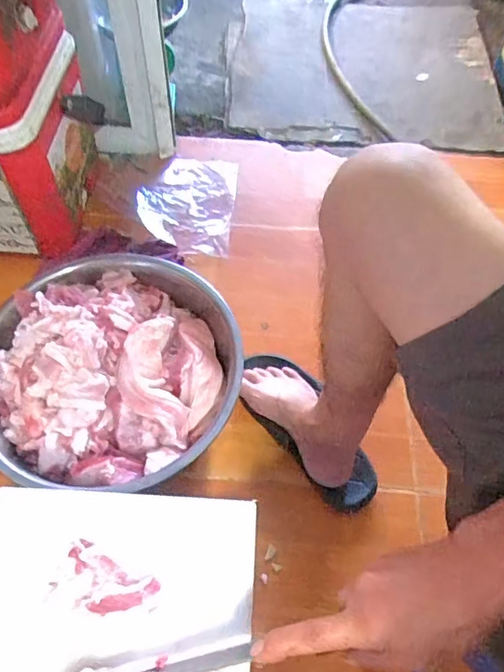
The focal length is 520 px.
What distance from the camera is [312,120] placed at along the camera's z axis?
3.816ft

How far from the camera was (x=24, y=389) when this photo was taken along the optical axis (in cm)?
69.9

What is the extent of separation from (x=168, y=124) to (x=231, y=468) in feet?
2.194

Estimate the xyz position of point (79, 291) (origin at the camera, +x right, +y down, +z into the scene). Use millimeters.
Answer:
(-260, -66, 773)

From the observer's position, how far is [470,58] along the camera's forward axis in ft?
4.064

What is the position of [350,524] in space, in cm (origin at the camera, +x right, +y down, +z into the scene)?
(14.1, 27.0, 74.2)

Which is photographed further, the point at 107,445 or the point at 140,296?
the point at 140,296

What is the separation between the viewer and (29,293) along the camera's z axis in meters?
0.757

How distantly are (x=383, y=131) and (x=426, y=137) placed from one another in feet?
0.306

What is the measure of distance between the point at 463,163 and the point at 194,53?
2.430ft

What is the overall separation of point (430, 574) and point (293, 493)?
1.359 ft

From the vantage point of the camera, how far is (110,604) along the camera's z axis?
0.426m

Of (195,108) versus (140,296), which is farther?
(195,108)

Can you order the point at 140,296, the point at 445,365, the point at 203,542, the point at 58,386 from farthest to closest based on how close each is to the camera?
the point at 140,296 → the point at 58,386 → the point at 203,542 → the point at 445,365

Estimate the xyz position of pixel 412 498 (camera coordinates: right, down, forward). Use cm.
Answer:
(23.3, 23.6, 75.5)

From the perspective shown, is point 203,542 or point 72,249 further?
point 72,249

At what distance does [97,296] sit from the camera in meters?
0.772

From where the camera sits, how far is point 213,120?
117.5 cm

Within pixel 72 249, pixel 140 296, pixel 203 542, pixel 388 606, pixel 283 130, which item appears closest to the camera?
pixel 388 606

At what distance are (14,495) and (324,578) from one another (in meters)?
0.429

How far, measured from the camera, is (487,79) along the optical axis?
120.5 cm

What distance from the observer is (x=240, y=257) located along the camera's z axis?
3.161 ft

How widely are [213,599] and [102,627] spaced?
3.76 inches
